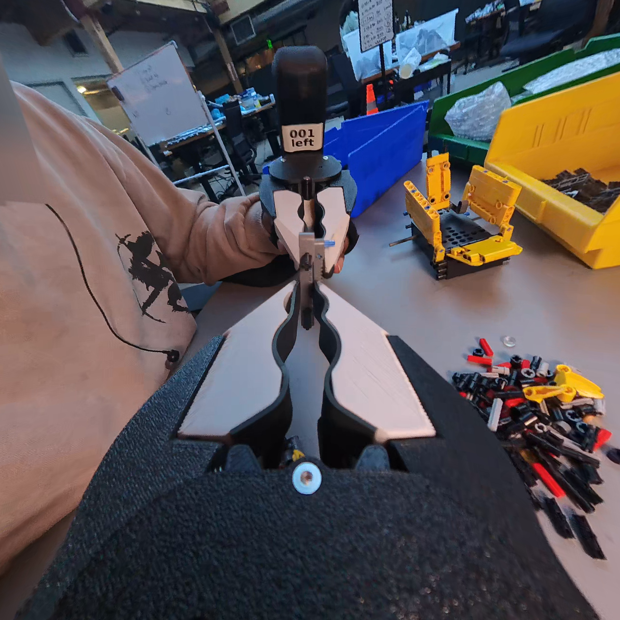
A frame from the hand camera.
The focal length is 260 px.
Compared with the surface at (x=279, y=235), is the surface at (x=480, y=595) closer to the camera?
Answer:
Yes.
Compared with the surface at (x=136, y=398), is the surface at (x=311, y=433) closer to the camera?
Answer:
Yes.
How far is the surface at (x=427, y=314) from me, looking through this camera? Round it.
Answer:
10 inches.
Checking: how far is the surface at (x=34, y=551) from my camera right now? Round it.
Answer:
8 inches.
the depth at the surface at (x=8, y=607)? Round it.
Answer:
7 inches.
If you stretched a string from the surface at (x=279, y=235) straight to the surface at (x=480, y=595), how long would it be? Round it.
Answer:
9 inches.
